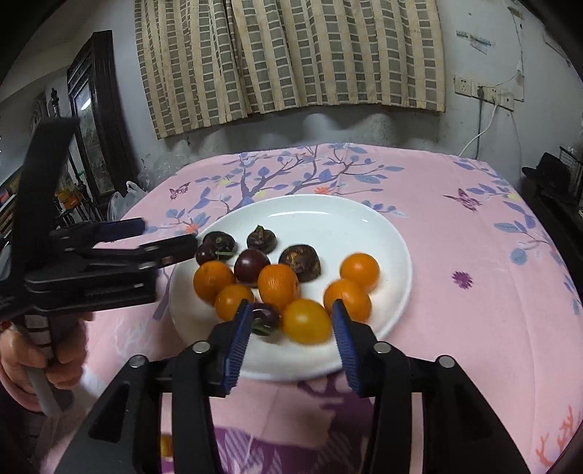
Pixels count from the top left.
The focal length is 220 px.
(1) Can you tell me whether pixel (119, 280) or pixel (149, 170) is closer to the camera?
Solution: Pixel (119, 280), it seems.
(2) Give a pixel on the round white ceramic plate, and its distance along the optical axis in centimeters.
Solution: (383, 233), 24 cm
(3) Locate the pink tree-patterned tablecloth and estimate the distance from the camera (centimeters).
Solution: (456, 204), 30 cm
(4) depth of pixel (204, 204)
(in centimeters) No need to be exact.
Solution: 41 cm or so.
